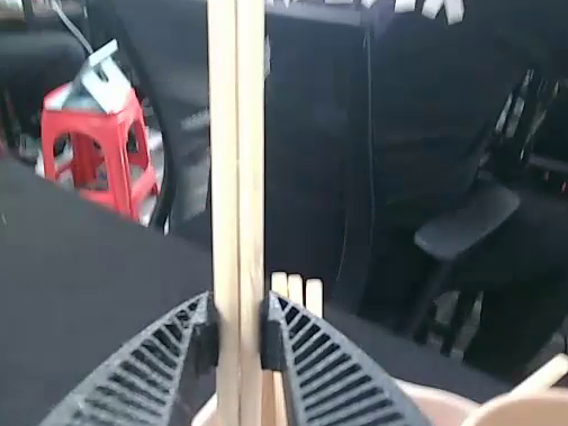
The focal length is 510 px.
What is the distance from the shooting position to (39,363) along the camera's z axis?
1.196 ft

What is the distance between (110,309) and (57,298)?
0.154ft

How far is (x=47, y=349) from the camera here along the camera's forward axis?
37.6cm

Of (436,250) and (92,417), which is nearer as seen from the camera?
(92,417)

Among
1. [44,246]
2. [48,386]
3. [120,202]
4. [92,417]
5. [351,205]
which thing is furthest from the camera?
[120,202]

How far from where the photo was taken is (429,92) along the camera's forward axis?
1.748ft

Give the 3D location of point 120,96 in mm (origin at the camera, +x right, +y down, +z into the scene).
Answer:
(-511, -366, 1615)

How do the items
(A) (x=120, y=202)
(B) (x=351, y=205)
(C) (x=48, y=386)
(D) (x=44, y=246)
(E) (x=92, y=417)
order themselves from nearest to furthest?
(E) (x=92, y=417) → (C) (x=48, y=386) → (D) (x=44, y=246) → (B) (x=351, y=205) → (A) (x=120, y=202)

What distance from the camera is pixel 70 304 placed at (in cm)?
41.5

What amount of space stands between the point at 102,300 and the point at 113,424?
0.358 metres

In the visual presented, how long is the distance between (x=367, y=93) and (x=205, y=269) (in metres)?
0.248

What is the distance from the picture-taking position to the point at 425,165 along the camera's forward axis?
1.920ft

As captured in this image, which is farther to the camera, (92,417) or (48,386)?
(48,386)

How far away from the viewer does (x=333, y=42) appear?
514mm

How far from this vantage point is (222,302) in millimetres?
127

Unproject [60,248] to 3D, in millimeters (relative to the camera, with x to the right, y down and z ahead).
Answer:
(-206, 33, 472)

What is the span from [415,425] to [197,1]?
0.642m

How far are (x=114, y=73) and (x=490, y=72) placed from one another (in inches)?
55.03

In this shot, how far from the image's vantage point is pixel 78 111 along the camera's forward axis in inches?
61.05

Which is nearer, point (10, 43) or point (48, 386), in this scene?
point (48, 386)

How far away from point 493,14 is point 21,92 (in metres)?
1.690

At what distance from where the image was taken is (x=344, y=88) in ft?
1.763

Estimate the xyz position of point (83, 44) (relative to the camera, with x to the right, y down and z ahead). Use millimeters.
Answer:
(-693, -584, 1795)
